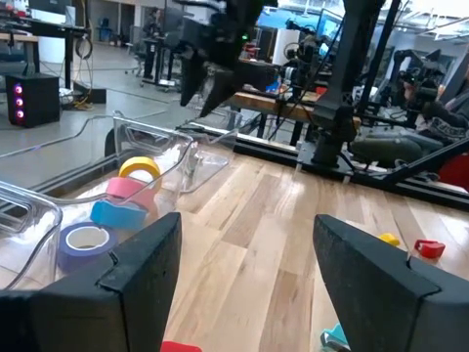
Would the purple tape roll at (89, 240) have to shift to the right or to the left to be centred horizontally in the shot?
right
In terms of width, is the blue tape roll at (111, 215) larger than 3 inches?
no
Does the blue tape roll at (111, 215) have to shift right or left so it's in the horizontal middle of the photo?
right
